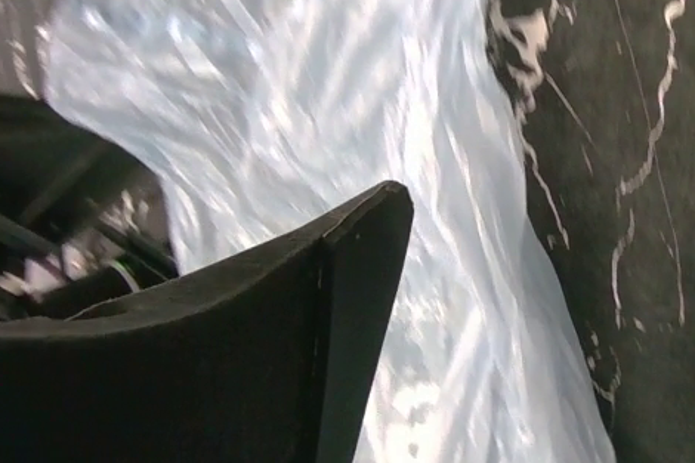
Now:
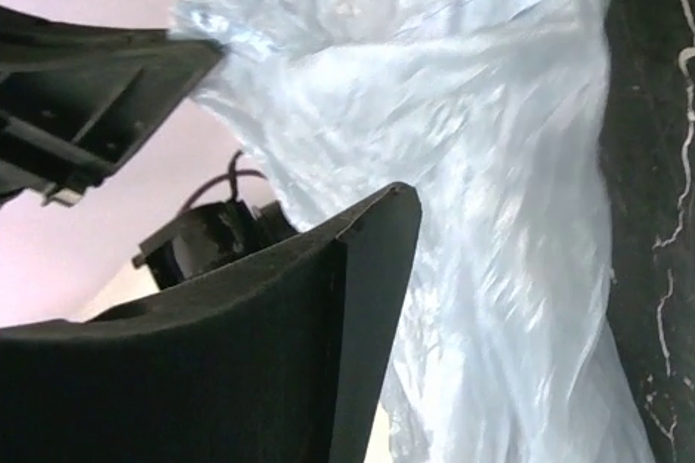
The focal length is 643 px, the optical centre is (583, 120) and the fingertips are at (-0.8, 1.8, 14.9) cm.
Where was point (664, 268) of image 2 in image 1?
[626, 211]
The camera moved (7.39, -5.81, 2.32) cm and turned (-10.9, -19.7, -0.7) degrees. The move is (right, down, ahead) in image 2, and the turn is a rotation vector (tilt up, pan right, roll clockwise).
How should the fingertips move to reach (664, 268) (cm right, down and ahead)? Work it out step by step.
In image 1: (626, 211)
Lens distortion: small
With the camera's turn undone = (626, 211) rotated by (10.9, 19.7, 0.7) degrees = (862, 91)
Parallax in x = 862 − 664 = 198 px
Pixels from centre = 862 − 583 = 279 px
Depth = (focal length × move right − pixels from centre × move ahead) ÷ parallax = (643 × 7.39 − 279 × 2.32) ÷ 198 = (4751.77 − 647.28) ÷ 198 = 4104.49 ÷ 198 = 20.7 cm
Right of the camera = (x − centre x) × depth ÷ focal length = (664 − 583) × 20.7 ÷ 643 = 2.6 cm
Down from the camera = (y − centre y) × depth ÷ focal length = (268 − 120) × 20.7 ÷ 643 = 4.8 cm
From the fingertips = (right, down, depth) − fingertips = (2.6, 4.8, 20.7) − (-0.8, 1.8, 14.9) = (3.4, 3.0, 5.8) cm
Would the fingertips close on that exact spot? no
